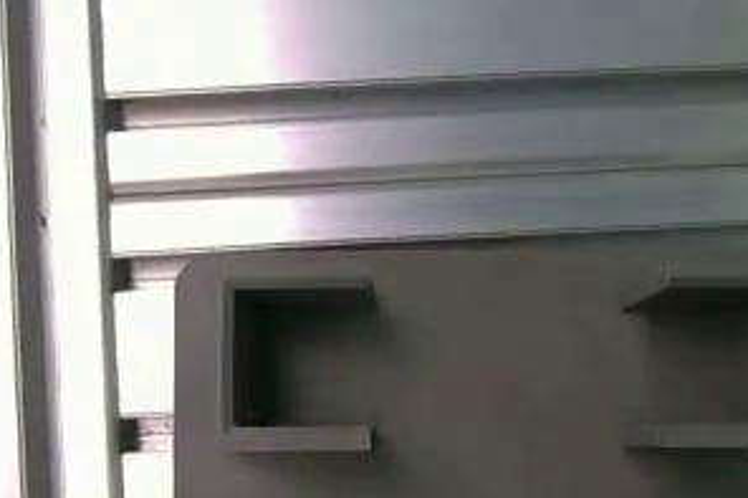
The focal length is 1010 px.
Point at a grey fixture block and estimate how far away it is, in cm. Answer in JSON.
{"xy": [286, 324], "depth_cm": 24.3}
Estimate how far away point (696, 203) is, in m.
0.25
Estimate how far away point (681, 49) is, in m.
0.25
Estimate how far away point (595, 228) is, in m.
0.25
